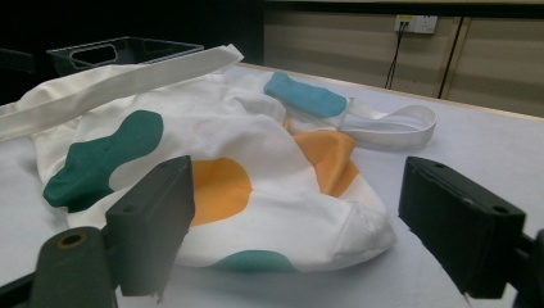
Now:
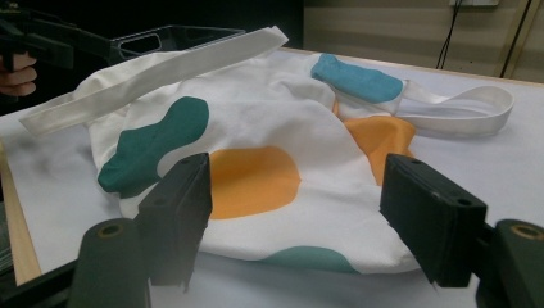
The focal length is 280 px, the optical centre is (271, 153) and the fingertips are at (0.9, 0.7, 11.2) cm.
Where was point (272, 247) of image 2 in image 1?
[222, 252]
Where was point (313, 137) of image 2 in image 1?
[265, 150]
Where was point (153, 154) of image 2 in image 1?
[105, 167]
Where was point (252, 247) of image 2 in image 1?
[202, 254]
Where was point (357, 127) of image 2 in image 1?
[304, 140]
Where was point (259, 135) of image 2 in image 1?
[213, 147]
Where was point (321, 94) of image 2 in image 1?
[273, 109]
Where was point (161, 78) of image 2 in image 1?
[115, 91]
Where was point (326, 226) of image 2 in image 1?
[271, 230]
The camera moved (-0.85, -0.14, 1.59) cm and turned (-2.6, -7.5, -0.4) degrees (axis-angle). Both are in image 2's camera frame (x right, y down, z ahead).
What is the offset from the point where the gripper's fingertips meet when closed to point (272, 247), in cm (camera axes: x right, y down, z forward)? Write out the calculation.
Same point in image 1: (222, 252)
Lens distortion: small
Corrected for the turn = (222, 252) rotated by (2.6, 7.5, 0.4) degrees = (259, 236)
Shift in x = 259 - 272 = -13 px
Pixels from centre = 259 - 271 = -12 px
Depth = (focal length * move right - pixels from centre * move ahead) / shift = (280 * (-0.85) - (-12) * 1.59) / (-13) = (-238 - (-19.08)) / (-13) = -218.92 / (-13) = 16.8 cm
Right of the camera = (x - centre x) * depth / focal length = (272 - 271) * 16.8 / 280 = 0.1 cm
Down from the camera = (y - centre y) * depth / focal length = (247 - 153) * 16.8 / 280 = 5.6 cm
From the fingertips = (right, down, depth) - fingertips = (0.1, 5.6, 16.8) - (0.9, 0.7, 11.2) = (-0.8, 4.9, 5.6) cm
Between the fingers? no
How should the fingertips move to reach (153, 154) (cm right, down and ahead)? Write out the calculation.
Same point in image 1: (105, 167)
Lens distortion: small
Corrected for the turn = (105, 167) rotated by (2.6, 7.5, 0.4) degrees = (151, 153)
Shift in x = 151 - 153 = -2 px, too small to triangulate
Depth ~ 22.0 cm
Right of the camera = (x - centre x) * depth / focal length = (153 - 271) * 22.0 / 280 = -9.3 cm
Down from the camera = (y - centre y) * depth / focal length = (154 - 153) * 22.0 / 280 = 0.1 cm
From the fingertips = (right, down, depth) - fingertips = (-9.3, 0.1, 22.0) - (0.9, 0.7, 11.2) = (-10.2, -0.6, 10.8) cm
Between the fingers? no
